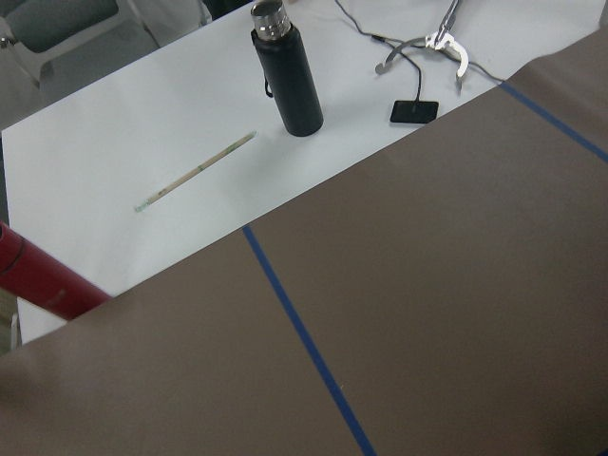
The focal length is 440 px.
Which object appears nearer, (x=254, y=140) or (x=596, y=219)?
(x=596, y=219)

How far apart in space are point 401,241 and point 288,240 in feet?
0.424

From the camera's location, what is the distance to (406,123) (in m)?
0.631

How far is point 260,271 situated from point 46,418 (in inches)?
11.26

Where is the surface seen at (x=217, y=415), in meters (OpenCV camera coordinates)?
(-0.087, 0.187, 0.443)

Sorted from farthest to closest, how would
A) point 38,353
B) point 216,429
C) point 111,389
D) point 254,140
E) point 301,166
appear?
point 254,140 → point 301,166 → point 38,353 → point 111,389 → point 216,429

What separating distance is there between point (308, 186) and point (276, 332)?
0.225 metres

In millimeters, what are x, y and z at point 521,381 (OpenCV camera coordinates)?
(194, 135, 393)

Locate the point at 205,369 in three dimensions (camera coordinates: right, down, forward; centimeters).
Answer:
(-10.4, 14.8, 46.8)

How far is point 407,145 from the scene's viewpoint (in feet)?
1.766

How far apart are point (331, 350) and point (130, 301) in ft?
0.826

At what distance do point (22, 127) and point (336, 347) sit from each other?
810 mm

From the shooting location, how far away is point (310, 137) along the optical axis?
0.686 meters

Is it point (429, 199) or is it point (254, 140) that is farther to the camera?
point (254, 140)

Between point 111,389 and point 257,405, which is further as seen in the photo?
point 111,389

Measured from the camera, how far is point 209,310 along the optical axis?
0.499m

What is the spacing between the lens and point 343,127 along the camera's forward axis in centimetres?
67.0

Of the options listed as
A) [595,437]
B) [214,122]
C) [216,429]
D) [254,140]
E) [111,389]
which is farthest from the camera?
[214,122]

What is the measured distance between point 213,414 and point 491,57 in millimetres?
622

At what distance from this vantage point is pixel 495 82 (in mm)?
624

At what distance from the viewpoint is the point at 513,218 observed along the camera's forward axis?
463mm

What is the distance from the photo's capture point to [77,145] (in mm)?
827

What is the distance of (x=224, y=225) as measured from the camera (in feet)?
2.010
